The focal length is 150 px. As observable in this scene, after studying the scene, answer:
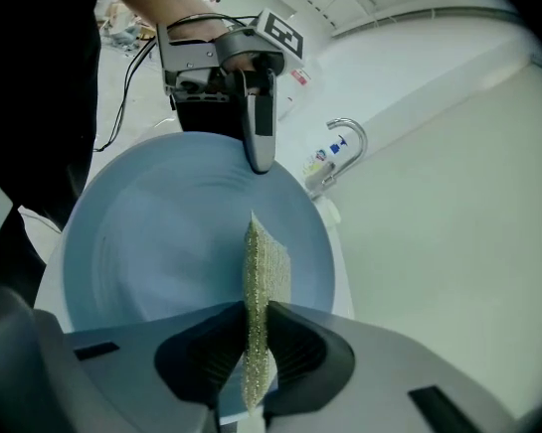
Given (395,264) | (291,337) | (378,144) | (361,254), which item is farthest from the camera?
(378,144)

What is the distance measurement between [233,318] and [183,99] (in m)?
0.213

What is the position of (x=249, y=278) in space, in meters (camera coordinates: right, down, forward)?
(-0.015, 0.043, 0.097)

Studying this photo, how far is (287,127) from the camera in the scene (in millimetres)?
1130

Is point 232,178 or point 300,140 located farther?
point 300,140

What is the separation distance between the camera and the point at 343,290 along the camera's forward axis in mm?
342

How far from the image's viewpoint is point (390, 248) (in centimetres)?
41.3

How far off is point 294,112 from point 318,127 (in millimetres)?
603

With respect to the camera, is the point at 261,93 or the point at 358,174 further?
the point at 358,174

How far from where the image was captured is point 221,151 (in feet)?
0.447

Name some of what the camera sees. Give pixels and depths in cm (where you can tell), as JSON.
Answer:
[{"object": "scrubber", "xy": [263, 280], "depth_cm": 9.7}, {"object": "plate", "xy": [164, 250]}]

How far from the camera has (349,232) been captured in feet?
1.813

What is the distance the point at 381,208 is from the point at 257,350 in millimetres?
600

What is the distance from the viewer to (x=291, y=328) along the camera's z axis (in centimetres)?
7.5

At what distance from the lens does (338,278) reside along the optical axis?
1.187ft

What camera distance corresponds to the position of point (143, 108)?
44.3 cm

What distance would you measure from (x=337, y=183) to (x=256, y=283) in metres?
0.735

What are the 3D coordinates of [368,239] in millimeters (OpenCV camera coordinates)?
(348, 79, 484)
